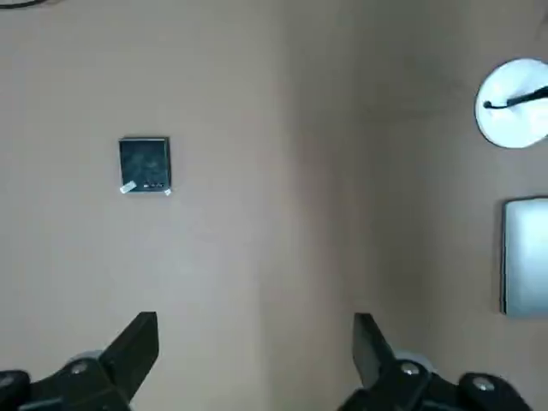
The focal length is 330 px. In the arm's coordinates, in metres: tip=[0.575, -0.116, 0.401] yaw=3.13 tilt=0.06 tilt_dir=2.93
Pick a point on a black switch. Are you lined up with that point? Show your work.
Black switch: pixel (145, 162)
Spot straight below the gripper: (260, 207)
Error right in the image ≈ -0.180 m
Error up in the image ≈ 0.075 m
Image right, in the arm's axes = (cos(yaw), sin(yaw)) = (cos(3.13), sin(3.13)) = (-1.000, 0.012)
Image up, in the arm's axes = (-sin(yaw), cos(yaw)) = (-0.012, -1.000)
Move = error right * image right + error up * image up = -0.180 * (-1.000, 0.012) + 0.075 * (-0.012, -1.000) = (0.179, -0.077) m
New position = tip + move = (0.575, -0.116) + (0.179, -0.077) = (0.754, -0.193) m
Distance to move = sqrt(0.179^2 + (-0.077)^2) = 0.195 m
Lined up (within 0.02 m)? 0.195 >= 0.02, so no
